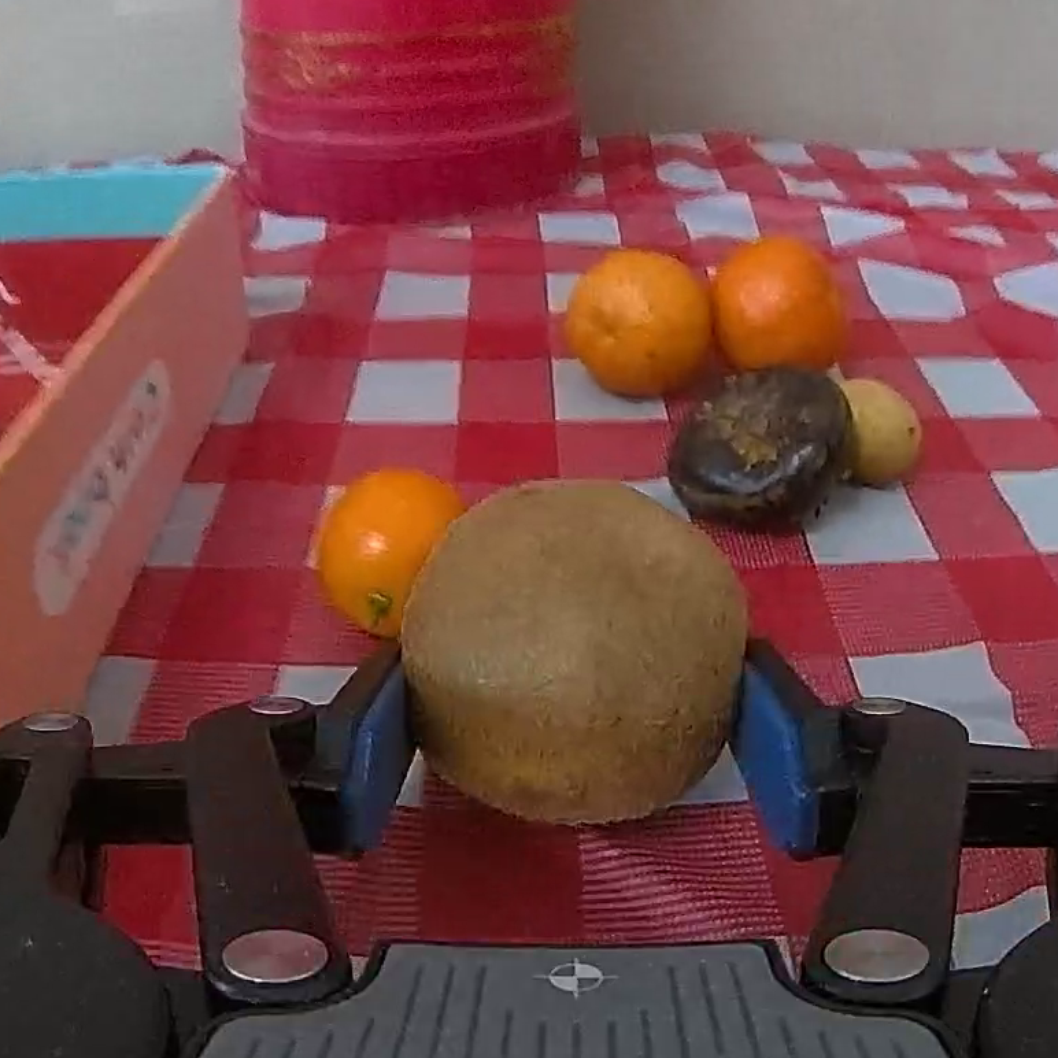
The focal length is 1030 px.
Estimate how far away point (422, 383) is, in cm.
26.5
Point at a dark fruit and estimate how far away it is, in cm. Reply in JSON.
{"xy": [759, 448], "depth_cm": 20.3}
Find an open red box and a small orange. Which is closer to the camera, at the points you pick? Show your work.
Open red box: pixel (30, 455), depth ≈ 14.1 cm
Small orange: pixel (387, 551), depth ≈ 17.0 cm
Depths: 14.1 < 17.0
Closer to the camera: open red box
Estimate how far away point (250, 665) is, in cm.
17.4
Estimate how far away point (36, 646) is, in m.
0.14
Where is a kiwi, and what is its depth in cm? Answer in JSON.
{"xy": [574, 647], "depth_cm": 11.9}
